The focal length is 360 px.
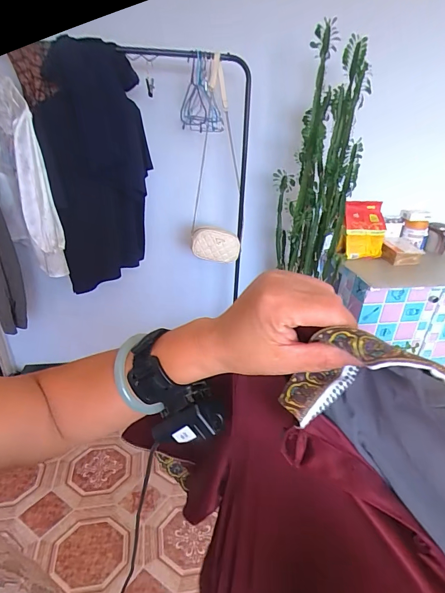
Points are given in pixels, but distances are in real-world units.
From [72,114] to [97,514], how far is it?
1396 millimetres

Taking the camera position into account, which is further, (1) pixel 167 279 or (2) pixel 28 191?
(1) pixel 167 279

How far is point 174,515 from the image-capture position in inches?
51.83

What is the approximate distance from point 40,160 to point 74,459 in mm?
1176

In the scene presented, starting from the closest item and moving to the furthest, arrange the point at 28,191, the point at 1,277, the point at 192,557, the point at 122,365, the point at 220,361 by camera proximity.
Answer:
the point at 220,361 < the point at 122,365 < the point at 28,191 < the point at 192,557 < the point at 1,277

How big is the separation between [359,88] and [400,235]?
777mm

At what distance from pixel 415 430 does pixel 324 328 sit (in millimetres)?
75

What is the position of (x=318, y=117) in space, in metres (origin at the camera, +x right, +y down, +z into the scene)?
(0.297, -0.555, 1.107)

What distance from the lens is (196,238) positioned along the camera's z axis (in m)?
1.350

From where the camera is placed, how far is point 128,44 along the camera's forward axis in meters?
1.086

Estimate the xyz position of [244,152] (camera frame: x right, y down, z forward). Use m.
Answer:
(0.120, -0.769, 1.910)

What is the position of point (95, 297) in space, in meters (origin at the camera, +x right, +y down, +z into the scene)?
(-0.616, 0.003, 1.732)

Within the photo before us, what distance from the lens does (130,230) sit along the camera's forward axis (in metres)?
1.428

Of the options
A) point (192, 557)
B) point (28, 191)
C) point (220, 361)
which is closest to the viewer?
point (220, 361)

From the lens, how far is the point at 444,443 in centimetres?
18.6

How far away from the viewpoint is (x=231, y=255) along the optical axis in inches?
54.82

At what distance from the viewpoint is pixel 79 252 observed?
154.9 cm

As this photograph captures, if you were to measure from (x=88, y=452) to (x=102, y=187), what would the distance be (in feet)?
3.603

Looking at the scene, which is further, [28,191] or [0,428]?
[28,191]

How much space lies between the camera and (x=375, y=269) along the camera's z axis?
5.212 feet

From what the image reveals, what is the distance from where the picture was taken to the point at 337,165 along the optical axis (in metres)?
1.240

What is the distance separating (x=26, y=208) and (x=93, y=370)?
963 mm

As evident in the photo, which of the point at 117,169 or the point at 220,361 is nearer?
the point at 220,361
